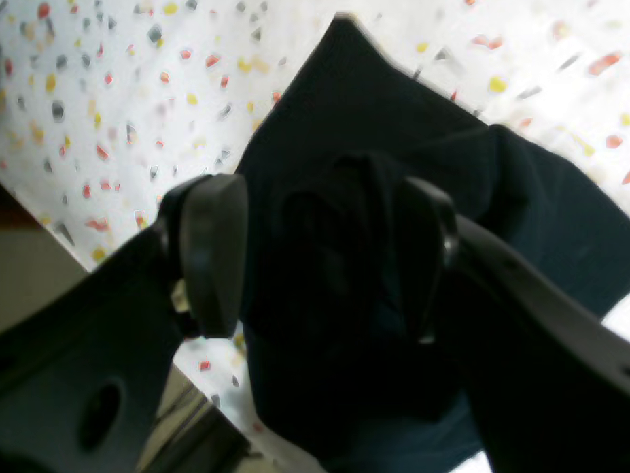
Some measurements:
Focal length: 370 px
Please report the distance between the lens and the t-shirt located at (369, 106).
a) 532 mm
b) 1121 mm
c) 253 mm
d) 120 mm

c)

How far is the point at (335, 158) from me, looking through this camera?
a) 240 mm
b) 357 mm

a)

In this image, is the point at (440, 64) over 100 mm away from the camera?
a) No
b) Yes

b)

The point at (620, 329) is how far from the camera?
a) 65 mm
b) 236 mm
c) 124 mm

b)

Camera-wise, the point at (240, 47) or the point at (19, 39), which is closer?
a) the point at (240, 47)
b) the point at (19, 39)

a)

